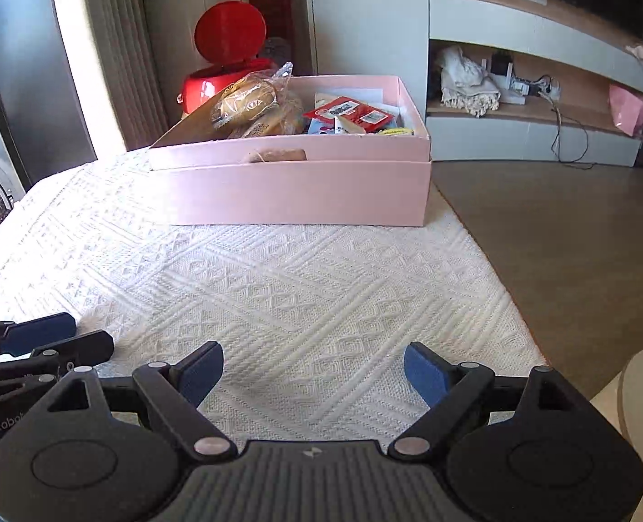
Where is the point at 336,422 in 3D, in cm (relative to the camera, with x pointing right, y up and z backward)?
(0.7, -7.0, -13.6)

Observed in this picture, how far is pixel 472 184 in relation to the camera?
1.302m

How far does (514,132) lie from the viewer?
1.325 m

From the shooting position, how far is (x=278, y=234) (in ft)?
0.775

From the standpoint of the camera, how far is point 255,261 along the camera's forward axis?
0.710 ft

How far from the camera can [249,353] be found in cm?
16.5

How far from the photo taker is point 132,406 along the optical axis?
0.237 ft

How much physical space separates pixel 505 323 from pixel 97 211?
0.361 m

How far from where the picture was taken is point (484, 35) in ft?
3.402

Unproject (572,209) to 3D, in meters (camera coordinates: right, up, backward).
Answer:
(1.088, 0.226, -1.169)

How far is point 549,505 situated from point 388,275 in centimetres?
17.0

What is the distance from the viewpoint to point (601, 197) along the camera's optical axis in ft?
4.088

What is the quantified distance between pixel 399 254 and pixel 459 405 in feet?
0.489

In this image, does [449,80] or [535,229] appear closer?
[535,229]

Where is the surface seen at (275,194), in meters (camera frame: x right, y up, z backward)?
(-0.031, 0.045, -0.225)

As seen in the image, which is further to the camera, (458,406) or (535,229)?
(535,229)

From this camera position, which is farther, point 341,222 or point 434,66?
point 434,66

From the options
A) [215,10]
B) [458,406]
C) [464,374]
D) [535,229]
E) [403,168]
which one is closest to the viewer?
[458,406]

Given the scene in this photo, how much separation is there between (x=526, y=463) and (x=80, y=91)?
84.5 centimetres

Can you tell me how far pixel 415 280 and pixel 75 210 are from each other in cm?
34.7

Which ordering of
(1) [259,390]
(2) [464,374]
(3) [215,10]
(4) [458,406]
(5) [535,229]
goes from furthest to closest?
(5) [535,229]
(3) [215,10]
(1) [259,390]
(2) [464,374]
(4) [458,406]

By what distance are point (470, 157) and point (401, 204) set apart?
4.604 ft

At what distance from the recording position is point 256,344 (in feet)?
0.555
